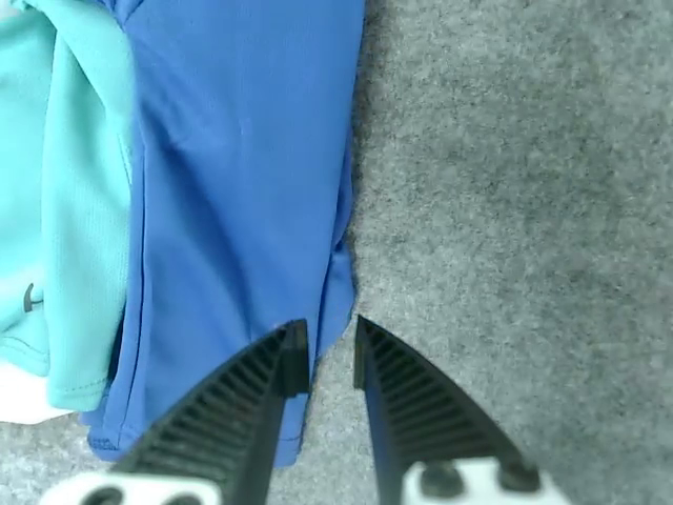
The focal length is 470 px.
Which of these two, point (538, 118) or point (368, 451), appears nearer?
point (538, 118)

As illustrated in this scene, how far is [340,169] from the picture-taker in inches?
7.75

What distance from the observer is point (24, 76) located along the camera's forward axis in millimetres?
165

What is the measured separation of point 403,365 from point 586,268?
0.171 m

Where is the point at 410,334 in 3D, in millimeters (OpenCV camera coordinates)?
(39, 41, 244)

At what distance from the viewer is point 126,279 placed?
7.28 inches

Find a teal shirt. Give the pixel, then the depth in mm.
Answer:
(63, 210), 166 mm

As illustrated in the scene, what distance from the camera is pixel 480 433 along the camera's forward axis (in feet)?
0.279

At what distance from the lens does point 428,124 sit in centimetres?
22.8

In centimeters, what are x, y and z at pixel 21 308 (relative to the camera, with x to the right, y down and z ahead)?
(-12.4, 2.2, 18.9)

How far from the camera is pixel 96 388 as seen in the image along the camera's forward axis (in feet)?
0.669

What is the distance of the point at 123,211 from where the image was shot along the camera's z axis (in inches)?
6.80

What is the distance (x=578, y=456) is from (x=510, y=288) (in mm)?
100

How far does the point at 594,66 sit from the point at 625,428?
0.185 meters

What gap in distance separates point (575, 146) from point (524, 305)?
0.081m

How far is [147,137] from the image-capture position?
163mm

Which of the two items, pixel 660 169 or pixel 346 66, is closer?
pixel 346 66
